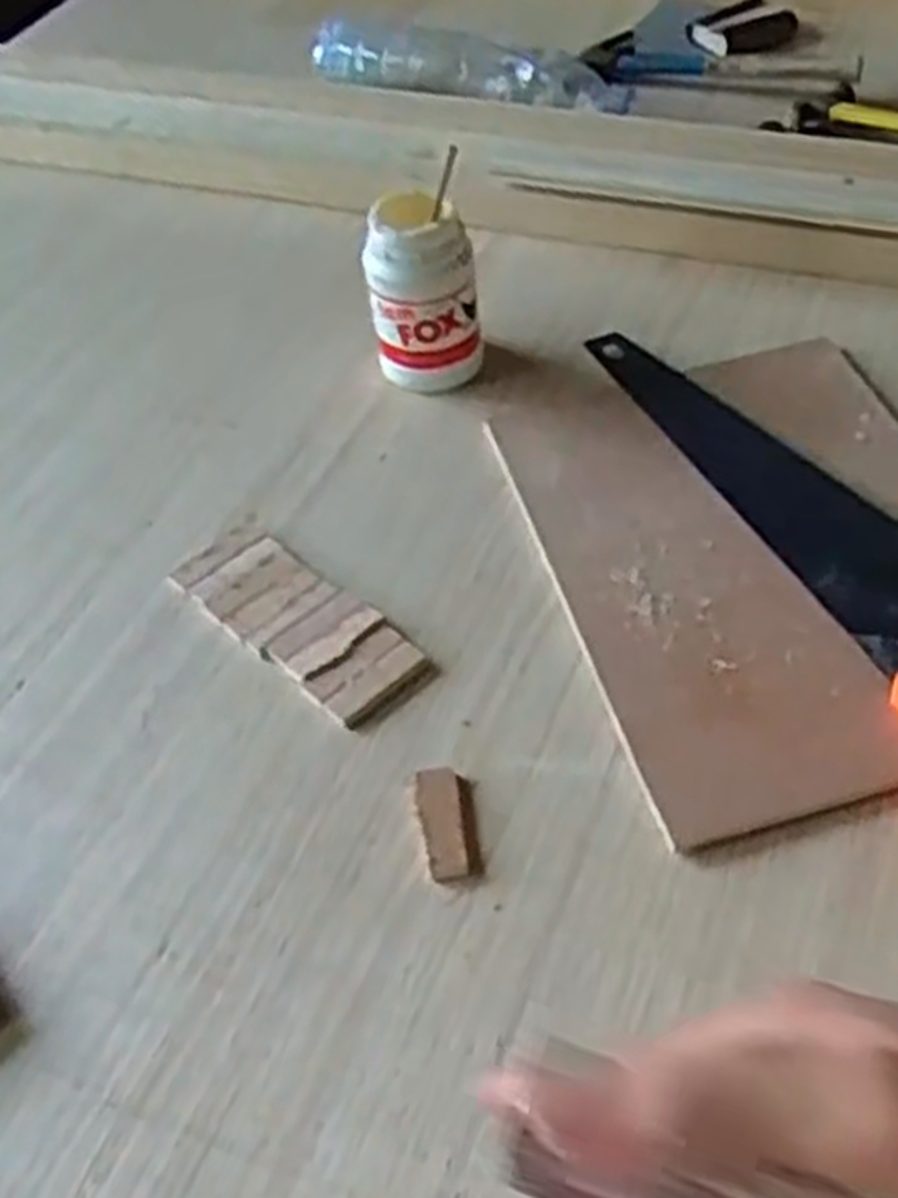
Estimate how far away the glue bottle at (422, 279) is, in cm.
91.3
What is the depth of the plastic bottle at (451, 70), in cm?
120.6
